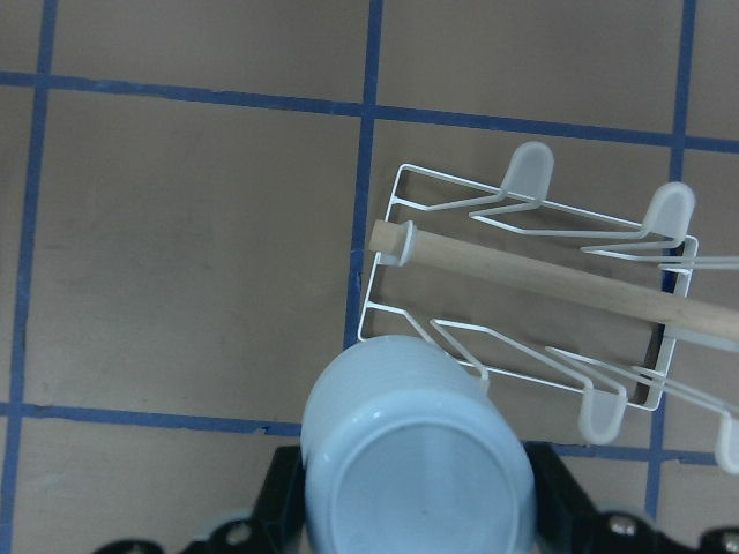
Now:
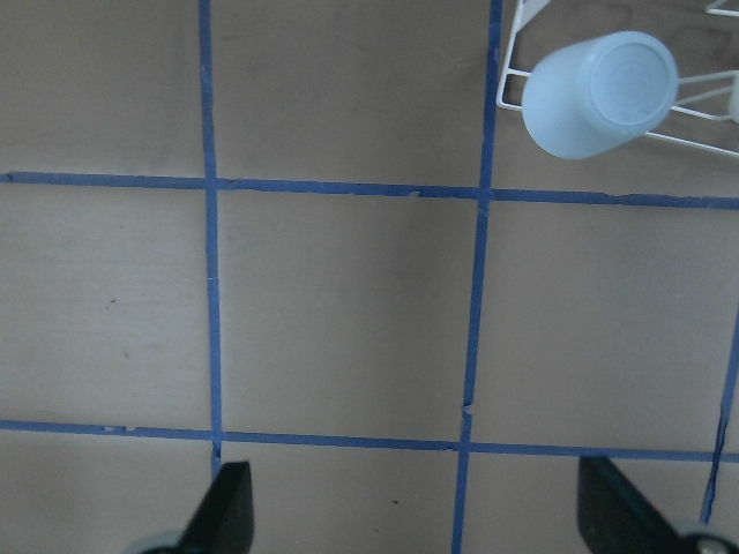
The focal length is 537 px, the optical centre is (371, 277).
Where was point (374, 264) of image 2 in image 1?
[208, 515]
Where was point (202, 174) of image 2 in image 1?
[6, 398]
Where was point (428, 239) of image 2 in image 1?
hidden
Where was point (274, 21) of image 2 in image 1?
[108, 232]
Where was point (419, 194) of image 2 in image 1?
[265, 432]
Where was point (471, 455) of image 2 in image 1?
out of view
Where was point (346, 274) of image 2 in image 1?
[173, 525]
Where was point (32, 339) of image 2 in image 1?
out of view
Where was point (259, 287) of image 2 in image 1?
[62, 539]
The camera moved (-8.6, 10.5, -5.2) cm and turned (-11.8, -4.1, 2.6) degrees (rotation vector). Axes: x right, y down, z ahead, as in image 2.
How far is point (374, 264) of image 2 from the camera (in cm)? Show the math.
Same point in image 1: (208, 515)
Lens distortion: small
Without the rotation = (208, 515) rotated by (11.8, 4.1, -2.6) degrees = (266, 395)
Parallax in y = 395 - 264 = 131 px
Pixels from centre = 395 - 277 = 118 px
Depth = (focal length * move down - pixels from centre * move ahead) / parallax = (537 * 10.5 - 118 * (-5.2)) / 131 = (5638.5 - (-613.6)) / 131 = 6252.1 / 131 = 47.7 cm
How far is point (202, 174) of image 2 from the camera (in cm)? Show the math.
Same point in image 1: (6, 398)
Lens distortion: small
Without the rotation = (6, 398) rotated by (11.8, 4.1, -2.6) degrees = (71, 297)
Parallax in x = 71 - 202 = -131 px
Pixels from centre = 71 - 371 = -300 px
Depth = (focal length * move right - pixels from centre * move ahead) / parallax = (537 * (-8.6) - (-300) * (-5.2)) / (-131) = (-4618.2 - 1560) / (-131) = -6178.2 / (-131) = 47.2 cm
